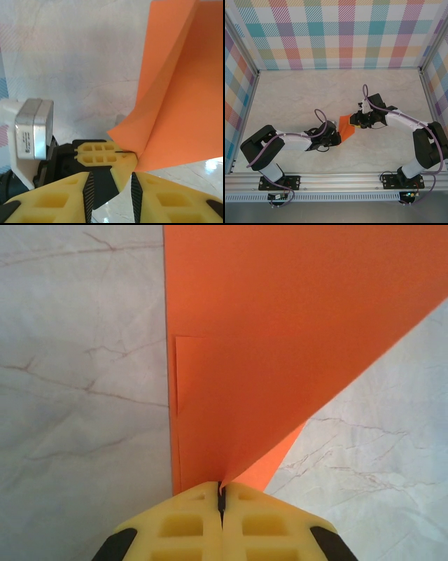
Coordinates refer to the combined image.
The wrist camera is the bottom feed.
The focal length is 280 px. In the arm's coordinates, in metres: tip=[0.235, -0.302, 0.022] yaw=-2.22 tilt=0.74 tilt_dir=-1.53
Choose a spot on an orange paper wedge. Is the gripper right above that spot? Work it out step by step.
Orange paper wedge: pixel (280, 330)
Where the gripper would land: (213, 493)
Gap right in the picture ≈ 0.031 m
Gap up in the picture ≈ 0.060 m
Picture right, in the arm's axes = (cos(yaw), sin(yaw)) = (cos(-2.22), sin(-2.22)) = (-0.605, -0.797)
Picture up, in the arm's axes = (-sin(yaw), cos(yaw)) = (0.797, -0.605)
Move = gap right * picture right + gap up * picture up = 0.031 * (-0.605, -0.797) + 0.060 * (0.797, -0.605) = (0.029, -0.061) m
Goal = tip + move = (0.235, -0.302) + (0.029, -0.061) = (0.264, -0.363) m
Distance to move = sqrt(0.029^2 + (-0.061)^2) = 0.068 m
Lined up (within 0.02 m)? 0.068 >= 0.02, so no
